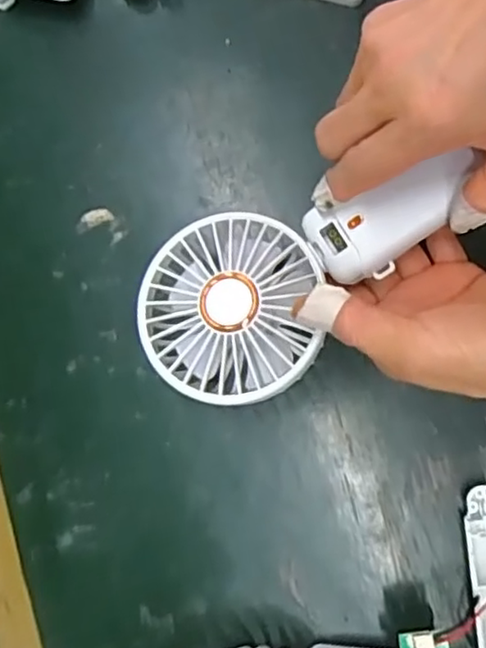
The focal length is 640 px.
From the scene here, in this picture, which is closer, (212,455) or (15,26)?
(212,455)

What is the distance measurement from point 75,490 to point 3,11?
0.916 ft

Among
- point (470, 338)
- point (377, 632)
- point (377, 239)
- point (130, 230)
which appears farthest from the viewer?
point (130, 230)

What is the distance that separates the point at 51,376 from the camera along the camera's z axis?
1.151ft

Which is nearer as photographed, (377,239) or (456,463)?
(377,239)

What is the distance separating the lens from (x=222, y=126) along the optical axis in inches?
14.07

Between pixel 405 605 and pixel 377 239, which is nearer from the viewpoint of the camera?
pixel 377 239

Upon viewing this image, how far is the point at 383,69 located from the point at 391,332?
103 millimetres

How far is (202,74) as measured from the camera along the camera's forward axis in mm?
364

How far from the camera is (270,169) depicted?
34.9cm

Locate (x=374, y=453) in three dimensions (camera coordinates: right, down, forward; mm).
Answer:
(67, 60, 325)

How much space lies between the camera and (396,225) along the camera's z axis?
28.5cm

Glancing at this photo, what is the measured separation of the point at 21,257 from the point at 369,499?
0.722ft

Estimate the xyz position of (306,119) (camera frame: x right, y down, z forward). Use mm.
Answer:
(37, -118, 349)

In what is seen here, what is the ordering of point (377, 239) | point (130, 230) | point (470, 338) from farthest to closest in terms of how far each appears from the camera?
point (130, 230)
point (377, 239)
point (470, 338)

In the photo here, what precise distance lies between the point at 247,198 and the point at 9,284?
0.133 m

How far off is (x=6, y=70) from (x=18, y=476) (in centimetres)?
22.5

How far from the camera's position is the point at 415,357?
0.808 feet

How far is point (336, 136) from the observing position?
0.847 ft

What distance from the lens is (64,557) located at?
1.111 feet

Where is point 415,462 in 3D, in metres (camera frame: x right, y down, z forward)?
(0.087, 0.065, 0.323)

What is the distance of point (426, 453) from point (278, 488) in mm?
75

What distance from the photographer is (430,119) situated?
0.722 feet
